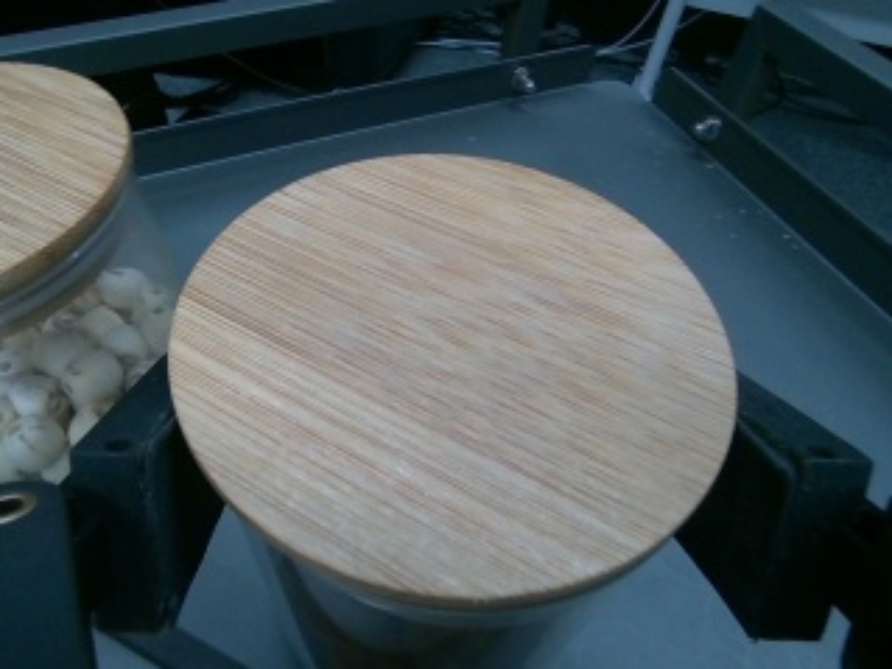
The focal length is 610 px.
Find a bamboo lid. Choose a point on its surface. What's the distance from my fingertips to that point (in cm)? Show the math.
Where the fingertips would meet: at (430, 371), depth ≈ 11.2 cm
Bamboo lid: at (448, 370), depth ≈ 6.7 cm
Forward = object depth - fingertip depth = 6.7 - 11.2 = -4.5 cm
Right of the fingertips ≈ -0.2 cm
Down from the fingertips ≈ -0.3 cm
Distance = √(forward² + right² + down²) = √((-4.5)² + (-0.2)² + (-0.3)²) = 4.5 cm
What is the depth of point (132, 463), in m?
0.065
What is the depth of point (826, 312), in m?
0.195
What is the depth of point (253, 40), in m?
0.214
